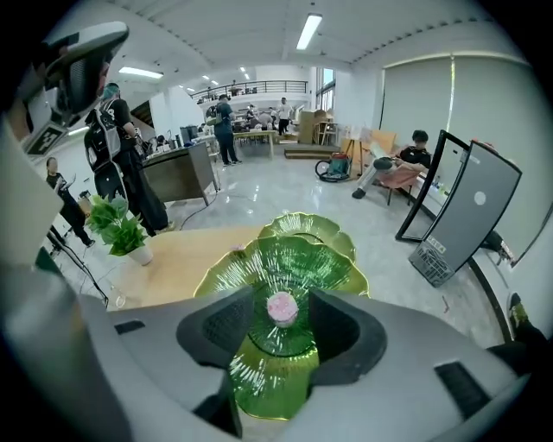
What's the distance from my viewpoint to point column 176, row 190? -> The camera is separated from point column 176, row 190 by 1.423 meters.
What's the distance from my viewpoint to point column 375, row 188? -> The camera is separated from point column 375, row 188 by 1.958 meters.
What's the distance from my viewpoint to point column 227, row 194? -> The camera is separated from point column 227, row 194 by 1.818 meters.
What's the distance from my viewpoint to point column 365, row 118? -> The camera is separated from point column 365, row 118 by 2.399 meters.
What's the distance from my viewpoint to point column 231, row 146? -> The camera is separated from point column 231, row 146 by 2.801 meters.
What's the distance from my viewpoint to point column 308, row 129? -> The camera is separated from point column 308, row 129 by 3.816 meters.
